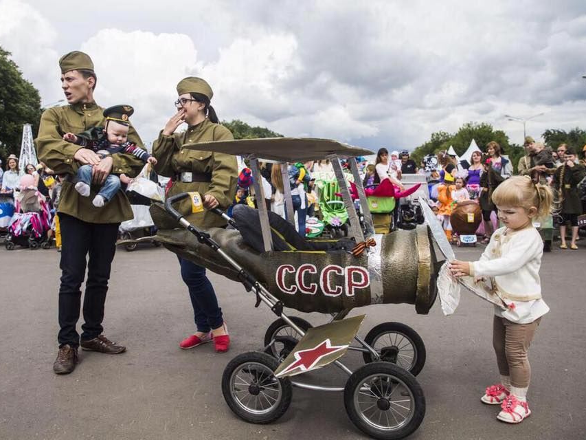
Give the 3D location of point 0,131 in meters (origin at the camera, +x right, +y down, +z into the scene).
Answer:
(-21.79, -6.57, 35.56)

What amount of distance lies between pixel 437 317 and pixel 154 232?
7334 mm

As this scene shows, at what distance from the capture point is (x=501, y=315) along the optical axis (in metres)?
2.85

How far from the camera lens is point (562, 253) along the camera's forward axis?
8574mm

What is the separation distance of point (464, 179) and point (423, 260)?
9884 millimetres

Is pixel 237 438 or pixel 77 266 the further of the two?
pixel 77 266

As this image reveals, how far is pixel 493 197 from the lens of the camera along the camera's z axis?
285 centimetres

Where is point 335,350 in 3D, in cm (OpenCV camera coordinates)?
(22, 69, 255)

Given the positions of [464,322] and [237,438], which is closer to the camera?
[237,438]

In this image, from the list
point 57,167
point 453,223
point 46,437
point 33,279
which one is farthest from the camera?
point 453,223

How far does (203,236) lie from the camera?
2.99 m

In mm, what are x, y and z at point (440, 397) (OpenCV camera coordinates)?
(940, 1131, 3107)

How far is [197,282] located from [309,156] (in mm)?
1402

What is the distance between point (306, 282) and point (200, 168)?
1436 mm

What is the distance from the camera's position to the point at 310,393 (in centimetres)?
322

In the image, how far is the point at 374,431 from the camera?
2.61 metres

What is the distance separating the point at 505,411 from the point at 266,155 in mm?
2072

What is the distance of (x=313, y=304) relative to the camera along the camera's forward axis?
9.07 feet

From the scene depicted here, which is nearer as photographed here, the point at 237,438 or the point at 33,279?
the point at 237,438

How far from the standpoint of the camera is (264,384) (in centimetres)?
291

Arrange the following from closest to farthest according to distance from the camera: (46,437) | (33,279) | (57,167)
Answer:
(46,437), (57,167), (33,279)

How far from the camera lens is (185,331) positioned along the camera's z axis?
14.5ft

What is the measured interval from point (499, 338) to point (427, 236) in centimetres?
86
